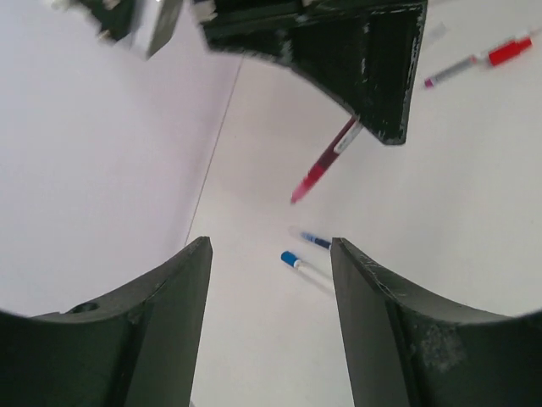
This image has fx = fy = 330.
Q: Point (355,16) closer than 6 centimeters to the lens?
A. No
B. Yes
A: A
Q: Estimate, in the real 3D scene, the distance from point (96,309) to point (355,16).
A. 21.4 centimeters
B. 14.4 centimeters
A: B
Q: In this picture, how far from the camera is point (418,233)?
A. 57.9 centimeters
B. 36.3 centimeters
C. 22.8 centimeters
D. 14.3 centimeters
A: B
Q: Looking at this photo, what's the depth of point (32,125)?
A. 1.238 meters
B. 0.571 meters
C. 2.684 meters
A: B
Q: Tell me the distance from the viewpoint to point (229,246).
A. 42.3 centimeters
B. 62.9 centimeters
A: B
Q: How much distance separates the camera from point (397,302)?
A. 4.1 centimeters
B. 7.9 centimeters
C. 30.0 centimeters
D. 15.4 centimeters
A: B
